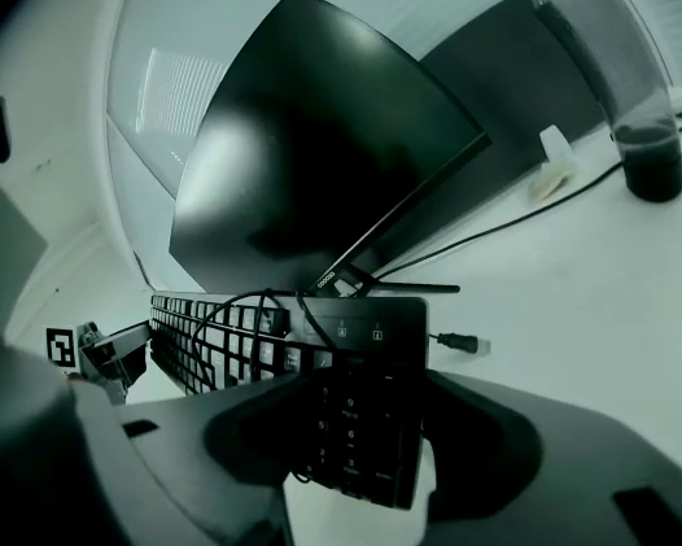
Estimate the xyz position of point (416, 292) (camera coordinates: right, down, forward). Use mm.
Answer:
(114, 30, 281)

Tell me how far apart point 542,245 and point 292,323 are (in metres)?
0.249

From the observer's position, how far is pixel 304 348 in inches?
4.24

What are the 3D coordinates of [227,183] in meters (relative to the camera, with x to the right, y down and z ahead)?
(-0.192, -0.148, 0.295)

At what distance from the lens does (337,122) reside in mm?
208

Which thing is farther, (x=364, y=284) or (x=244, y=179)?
(x=364, y=284)

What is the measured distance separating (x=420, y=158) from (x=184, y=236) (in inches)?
19.45

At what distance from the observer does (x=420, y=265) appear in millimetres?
324

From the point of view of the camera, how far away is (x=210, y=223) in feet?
1.145

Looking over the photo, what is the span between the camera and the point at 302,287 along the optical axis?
1.154ft

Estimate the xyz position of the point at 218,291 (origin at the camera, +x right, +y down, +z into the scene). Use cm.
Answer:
(-30.0, 4.3, 44.7)

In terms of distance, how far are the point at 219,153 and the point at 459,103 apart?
0.351m

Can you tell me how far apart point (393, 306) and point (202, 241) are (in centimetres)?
44.0

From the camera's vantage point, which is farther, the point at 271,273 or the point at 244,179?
the point at 271,273

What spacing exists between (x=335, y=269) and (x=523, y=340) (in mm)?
258

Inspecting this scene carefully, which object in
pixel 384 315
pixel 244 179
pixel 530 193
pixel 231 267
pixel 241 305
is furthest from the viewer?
pixel 231 267

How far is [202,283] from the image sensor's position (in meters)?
0.454

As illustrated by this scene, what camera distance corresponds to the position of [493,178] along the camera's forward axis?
0.241 m

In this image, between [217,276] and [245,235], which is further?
[217,276]

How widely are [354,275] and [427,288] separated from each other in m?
0.171

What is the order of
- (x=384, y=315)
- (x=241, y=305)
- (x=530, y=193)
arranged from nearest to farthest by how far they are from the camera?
(x=384, y=315) < (x=241, y=305) < (x=530, y=193)

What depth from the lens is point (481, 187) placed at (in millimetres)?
258

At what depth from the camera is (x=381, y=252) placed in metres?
0.417
